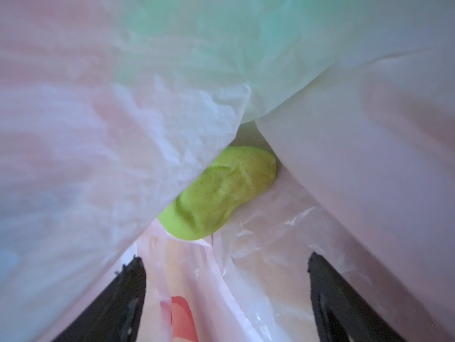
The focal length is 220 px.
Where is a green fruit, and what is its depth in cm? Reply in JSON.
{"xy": [220, 193], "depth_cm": 14.3}
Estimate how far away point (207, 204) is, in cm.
14.4
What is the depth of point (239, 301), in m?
0.15
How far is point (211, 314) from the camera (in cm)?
17.5
